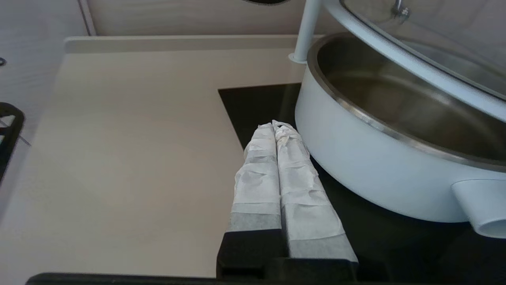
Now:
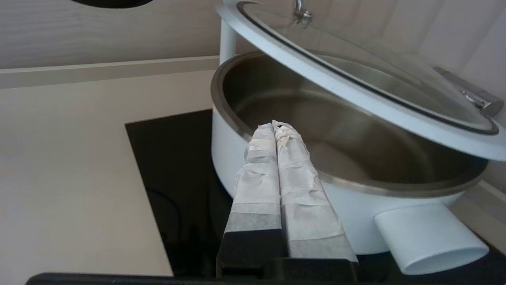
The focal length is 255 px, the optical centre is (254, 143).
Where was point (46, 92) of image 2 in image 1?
[154, 57]
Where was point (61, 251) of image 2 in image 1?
[185, 178]
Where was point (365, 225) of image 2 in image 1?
[442, 192]
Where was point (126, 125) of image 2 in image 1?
[219, 90]
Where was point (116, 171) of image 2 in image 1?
[216, 126]
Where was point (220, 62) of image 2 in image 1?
[300, 41]
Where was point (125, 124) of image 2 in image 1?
[218, 89]
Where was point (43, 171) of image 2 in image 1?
[162, 119]
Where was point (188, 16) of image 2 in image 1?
out of view
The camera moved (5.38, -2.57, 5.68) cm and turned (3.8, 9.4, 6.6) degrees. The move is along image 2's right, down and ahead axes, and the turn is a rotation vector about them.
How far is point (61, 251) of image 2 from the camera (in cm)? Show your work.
Match in image 1: (185, 178)
Lens distortion: small
Without the rotation = (185, 178) rotated by (-3.8, -9.4, -6.6) degrees = (142, 209)
Parallax in x = 142 - 61 = 81 px
Pixels from centre = 142 - 254 = -112 px
Depth = (focal length * move right - pixels from centre * move ahead) / parallax = (255 * 5.38 - (-112) * 5.68) / 81 = (1371.9 - (-636.16)) / 81 = 2008.06 / 81 = 24.8 cm
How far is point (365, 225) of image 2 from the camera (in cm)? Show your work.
Match in image 1: (442, 192)
Lens distortion: small
Without the rotation = (442, 192) rotated by (-3.8, -9.4, -6.6) degrees = (390, 186)
Parallax in y = 186 - 225 = -39 px
Pixels from centre = 186 - 143 = 43 px
Depth = (focal length * move down - pixels from centre * move ahead) / parallax = (255 * (-2.57) - 43 * 5.68) / (-39) = (-655.35 - 244.24) / (-39) = -899.59 / (-39) = 23.1 cm
